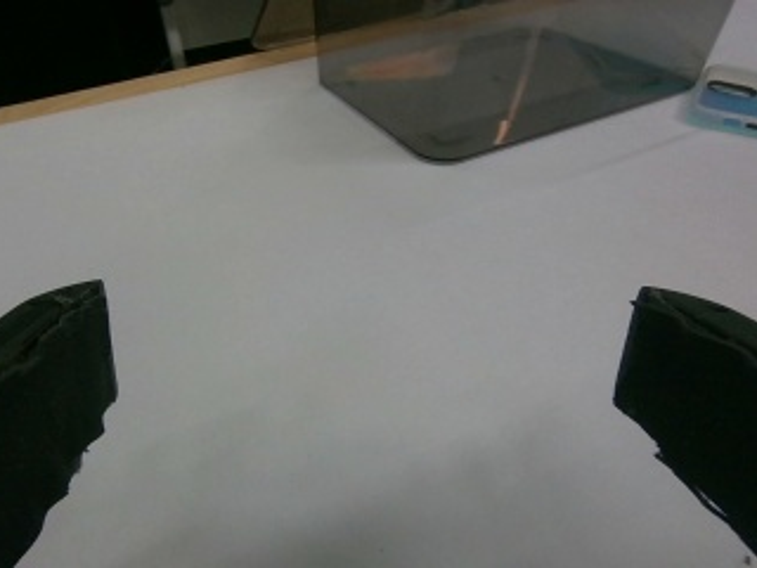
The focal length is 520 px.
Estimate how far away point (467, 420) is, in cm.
17.3
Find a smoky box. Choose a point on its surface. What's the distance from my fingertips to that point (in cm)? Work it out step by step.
Where the fingertips would meet: pixel (361, 318), depth ≈ 11.4 cm
Smoky box: pixel (512, 72), depth ≈ 27.2 cm
Forward = object depth − fingertip depth = 27.2 − 11.4 = 15.8 cm
Right of the fingertips ≈ 9.4 cm
Down from the fingertips ≈ -12.1 cm
Straight-line distance = √(forward² + right² + down²) = √(15.8² + 9.4² + (-12.1)²) = 22.0 cm
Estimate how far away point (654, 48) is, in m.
0.31
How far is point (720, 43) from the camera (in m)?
0.41
